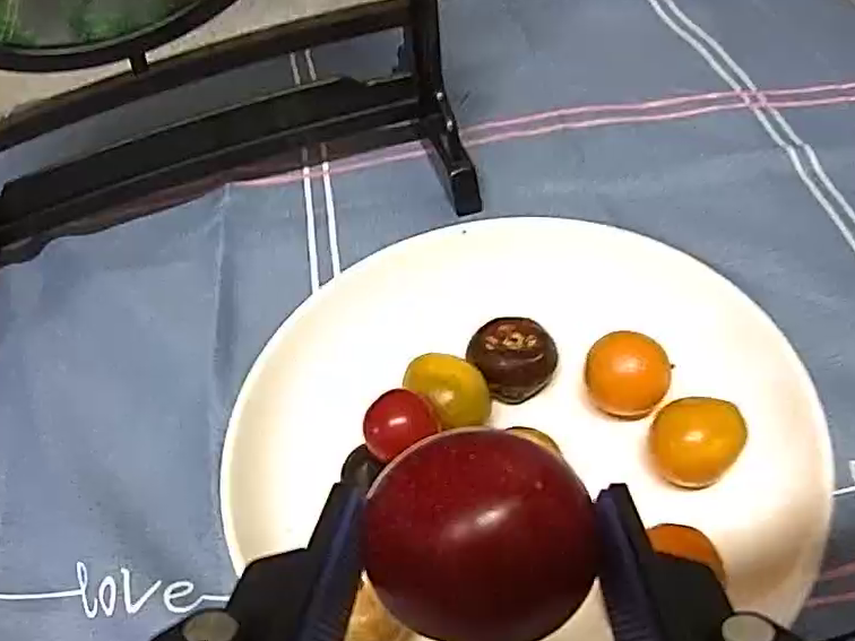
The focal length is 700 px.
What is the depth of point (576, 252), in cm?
35.0
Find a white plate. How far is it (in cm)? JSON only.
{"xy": [771, 329], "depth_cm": 30.1}
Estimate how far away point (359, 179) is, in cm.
44.2
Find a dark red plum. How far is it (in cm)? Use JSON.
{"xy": [480, 552], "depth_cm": 9.9}
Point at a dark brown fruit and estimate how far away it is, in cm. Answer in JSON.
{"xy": [511, 357], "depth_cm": 31.0}
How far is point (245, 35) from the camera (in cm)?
37.1
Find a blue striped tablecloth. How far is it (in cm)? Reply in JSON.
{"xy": [817, 171], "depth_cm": 40.5}
